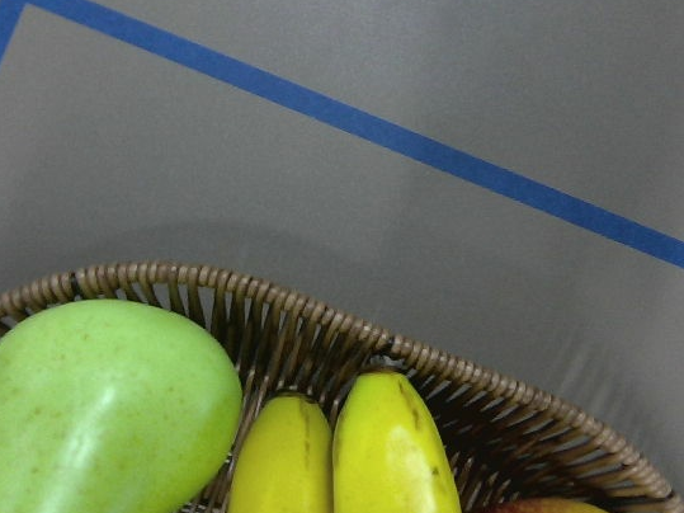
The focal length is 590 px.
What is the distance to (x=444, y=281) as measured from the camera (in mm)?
237

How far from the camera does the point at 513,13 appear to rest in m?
0.238

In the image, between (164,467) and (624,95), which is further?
(624,95)

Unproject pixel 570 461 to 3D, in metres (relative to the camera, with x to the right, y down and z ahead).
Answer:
(0.083, 0.074, 0.214)

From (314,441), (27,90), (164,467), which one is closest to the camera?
(164,467)

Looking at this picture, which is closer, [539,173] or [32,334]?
[32,334]

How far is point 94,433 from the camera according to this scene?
155 millimetres

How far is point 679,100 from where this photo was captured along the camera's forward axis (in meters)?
0.241

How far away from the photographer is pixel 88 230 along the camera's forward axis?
230 millimetres

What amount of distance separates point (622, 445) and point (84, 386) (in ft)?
0.564

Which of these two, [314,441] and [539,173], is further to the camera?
[539,173]

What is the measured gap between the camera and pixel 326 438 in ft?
0.638

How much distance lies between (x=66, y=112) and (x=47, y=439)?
0.133 meters

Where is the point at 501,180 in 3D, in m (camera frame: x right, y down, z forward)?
(0.065, -0.031, 0.237)

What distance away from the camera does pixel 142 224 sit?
0.231m

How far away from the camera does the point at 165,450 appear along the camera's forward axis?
0.162m

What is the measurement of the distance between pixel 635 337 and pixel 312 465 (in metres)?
0.145

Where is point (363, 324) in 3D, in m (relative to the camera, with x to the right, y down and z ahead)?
(0.007, 0.022, 0.193)

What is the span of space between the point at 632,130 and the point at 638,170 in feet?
0.056

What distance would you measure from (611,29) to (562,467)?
0.575 feet

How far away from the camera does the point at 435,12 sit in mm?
236

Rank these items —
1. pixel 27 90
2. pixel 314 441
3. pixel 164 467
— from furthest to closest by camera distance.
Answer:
pixel 27 90, pixel 314 441, pixel 164 467

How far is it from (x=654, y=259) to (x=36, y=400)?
23.0cm
